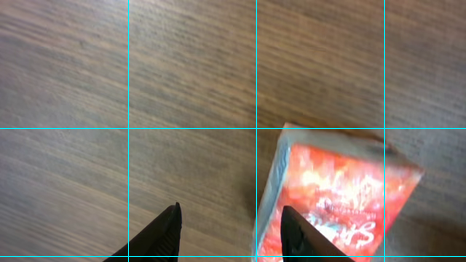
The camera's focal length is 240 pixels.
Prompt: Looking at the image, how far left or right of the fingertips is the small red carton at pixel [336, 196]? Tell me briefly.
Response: From here, 0.045 meters to the right.

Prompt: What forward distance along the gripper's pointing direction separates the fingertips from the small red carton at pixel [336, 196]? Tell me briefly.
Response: Still 0.007 meters.

